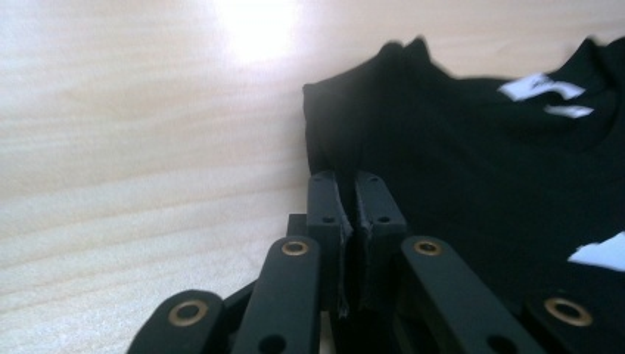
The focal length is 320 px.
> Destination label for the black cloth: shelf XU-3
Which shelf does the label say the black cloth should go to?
Shelf XU-3
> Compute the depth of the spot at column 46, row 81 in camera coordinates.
Approximately 0.125 m.
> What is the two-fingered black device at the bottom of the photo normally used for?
It is used for gripping and picking up objects.
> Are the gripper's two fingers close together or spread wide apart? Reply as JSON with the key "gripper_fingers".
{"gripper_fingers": "close together"}
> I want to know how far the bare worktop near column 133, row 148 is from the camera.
Approximately 0.120 m.
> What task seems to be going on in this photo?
A gripper seems to be handling a piece of black fabric on a table, perhaps to fold or move it.
